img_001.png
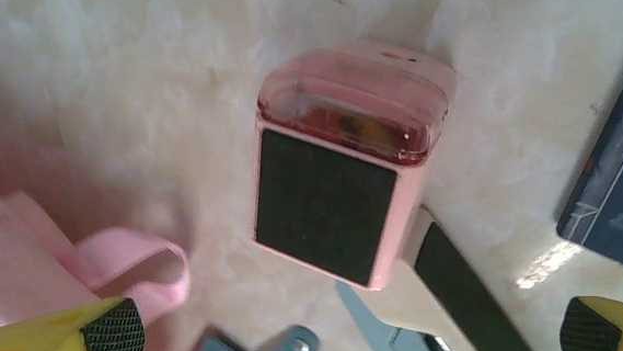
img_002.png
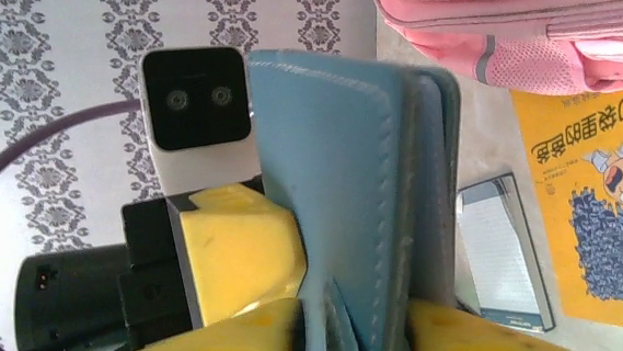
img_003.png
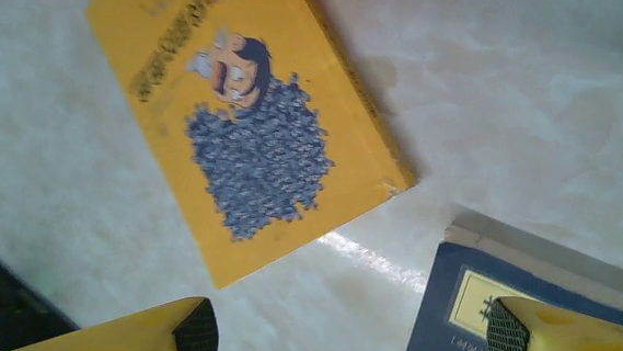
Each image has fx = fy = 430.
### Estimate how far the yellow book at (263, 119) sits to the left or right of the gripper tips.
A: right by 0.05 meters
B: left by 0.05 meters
B

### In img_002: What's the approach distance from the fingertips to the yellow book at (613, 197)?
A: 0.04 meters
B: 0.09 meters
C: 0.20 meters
C

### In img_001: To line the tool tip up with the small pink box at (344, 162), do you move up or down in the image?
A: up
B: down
A

